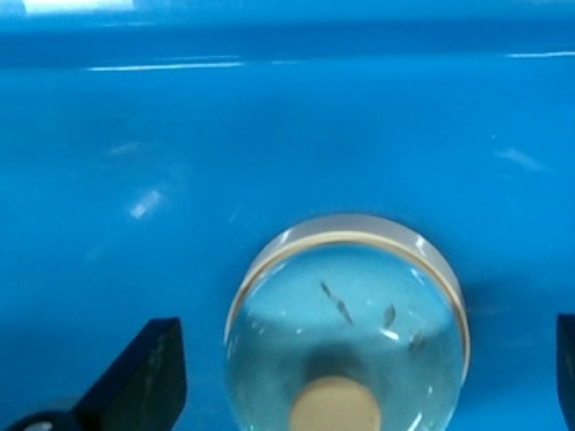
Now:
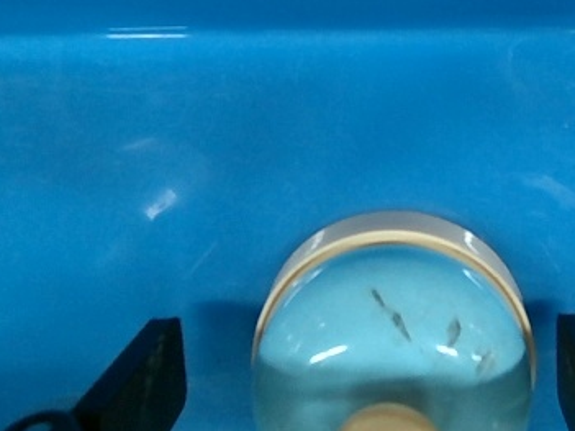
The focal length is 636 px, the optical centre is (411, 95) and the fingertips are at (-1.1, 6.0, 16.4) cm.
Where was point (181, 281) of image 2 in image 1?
[165, 272]
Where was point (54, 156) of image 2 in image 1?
[48, 170]
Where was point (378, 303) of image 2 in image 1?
[325, 294]
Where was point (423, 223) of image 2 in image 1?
[370, 223]
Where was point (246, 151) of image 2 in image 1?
[219, 164]
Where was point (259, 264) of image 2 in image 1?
[233, 260]
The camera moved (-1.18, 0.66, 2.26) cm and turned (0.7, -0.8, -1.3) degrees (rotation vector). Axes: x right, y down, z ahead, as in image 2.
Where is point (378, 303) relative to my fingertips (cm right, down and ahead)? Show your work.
Match in image 1: (325, 294)
Lens distortion: small
With the camera's turn undone = (325, 294) rotated by (-0.7, 0.8, 1.3) degrees = (329, 300)
Parallax in x = 329 - 378 = -49 px
Pixels from centre = 329 - 411 = -82 px
Depth = (focal length · move right - pixels from centre · move ahead) / parallax = (636 · (-1.18) - (-82) · 2.26) / (-49) = (-750.48 - (-185.32)) / (-49) = -565.16 / (-49) = 11.5 cm
Right of the camera = (x - centre x) · depth / focal length = (378 - 411) · 11.5 / 636 = -0.6 cm
Down from the camera = (y - centre y) · depth / focal length = (303 - 95) · 11.5 / 636 = 3.8 cm
Offset = (right, down, depth) - fingertips = (-0.6, 3.8, 11.5) - (-1.1, 6.0, 16.4) = (0.5, -2.2, -4.9) cm
Would the fingertips close on that exact spot? no
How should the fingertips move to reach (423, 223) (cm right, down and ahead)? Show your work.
Match in image 1: (370, 223)
Lens distortion: small
With the camera's turn undone = (370, 223) rotated by (-0.7, 0.8, 1.3) degrees = (376, 230)
Parallax in x = 376 - 423 = -47 px
Pixels from centre = 376 - 411 = -35 px
Depth = (focal length · move right - pixels from centre · move ahead) / parallax = (636 · (-1.18) - (-35) · 2.26) / (-47) = (-750.48 - (-79.1)) / (-47) = -671.38 / (-47) = 14.3 cm
Right of the camera = (x - centre x) · depth / focal length = (423 - 411) · 14.3 / 636 = 0.3 cm
Down from the camera = (y - centre y) · depth / focal length = (223 - 95) · 14.3 / 636 = 2.9 cm
Offset = (right, down, depth) - fingertips = (0.3, 2.9, 14.3) - (-1.1, 6.0, 16.4) = (1.4, -3.1, -2.1) cm
Would the fingertips close on that exact spot? no
